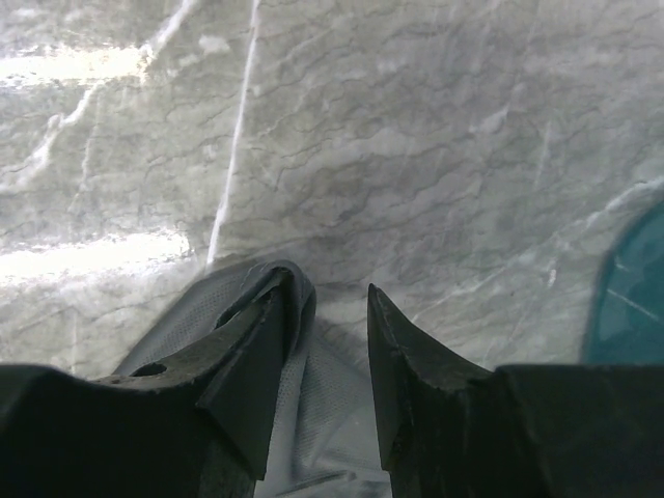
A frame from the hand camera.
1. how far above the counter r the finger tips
I'd estimate 0.020 meters.
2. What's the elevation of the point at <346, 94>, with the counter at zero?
It's 0.000 meters up.
